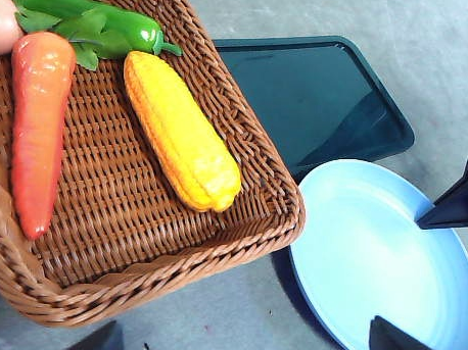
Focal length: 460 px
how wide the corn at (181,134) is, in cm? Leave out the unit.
4.3
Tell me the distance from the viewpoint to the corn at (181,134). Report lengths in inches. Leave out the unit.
12.4
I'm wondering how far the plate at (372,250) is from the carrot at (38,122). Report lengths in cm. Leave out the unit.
29.2
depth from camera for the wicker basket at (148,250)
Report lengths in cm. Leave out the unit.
31.0
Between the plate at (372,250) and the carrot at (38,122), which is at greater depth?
plate
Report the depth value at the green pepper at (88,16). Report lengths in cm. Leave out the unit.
33.5
